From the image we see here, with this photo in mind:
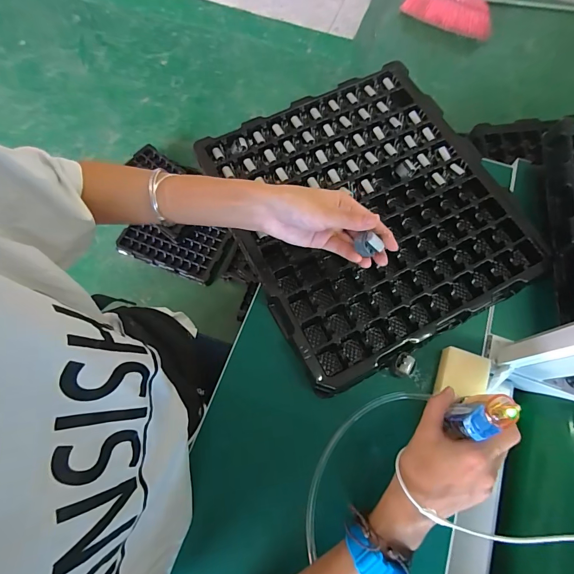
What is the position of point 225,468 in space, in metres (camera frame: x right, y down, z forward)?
(-0.069, 0.205, 0.411)

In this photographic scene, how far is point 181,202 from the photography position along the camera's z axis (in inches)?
14.69

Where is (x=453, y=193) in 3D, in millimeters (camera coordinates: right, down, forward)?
(235, -132, 485)

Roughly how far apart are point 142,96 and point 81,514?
1.834 meters

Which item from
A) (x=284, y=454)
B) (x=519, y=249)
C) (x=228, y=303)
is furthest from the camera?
(x=228, y=303)

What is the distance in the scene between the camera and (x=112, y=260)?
4.322 feet

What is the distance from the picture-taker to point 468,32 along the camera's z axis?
1708 millimetres

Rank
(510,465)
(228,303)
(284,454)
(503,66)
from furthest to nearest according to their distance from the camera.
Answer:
(503,66) → (228,303) → (510,465) → (284,454)

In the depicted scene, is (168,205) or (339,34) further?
(339,34)

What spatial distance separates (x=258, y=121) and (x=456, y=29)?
1.828m

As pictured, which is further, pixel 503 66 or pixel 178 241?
pixel 503 66

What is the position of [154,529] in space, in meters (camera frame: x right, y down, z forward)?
(-0.117, 0.215, 0.327)

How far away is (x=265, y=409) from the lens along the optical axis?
0.434m

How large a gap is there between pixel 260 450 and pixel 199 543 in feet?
0.337

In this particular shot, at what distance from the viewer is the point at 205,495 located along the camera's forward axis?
0.397 m

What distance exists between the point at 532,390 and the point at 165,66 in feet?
6.597

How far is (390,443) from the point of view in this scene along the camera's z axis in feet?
1.310

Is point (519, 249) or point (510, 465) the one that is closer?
point (519, 249)

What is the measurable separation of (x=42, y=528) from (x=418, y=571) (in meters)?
0.356

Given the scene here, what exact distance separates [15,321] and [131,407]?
10.5 cm

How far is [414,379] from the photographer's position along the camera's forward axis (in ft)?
1.397

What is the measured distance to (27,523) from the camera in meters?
0.199

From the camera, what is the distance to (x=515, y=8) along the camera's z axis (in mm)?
1863
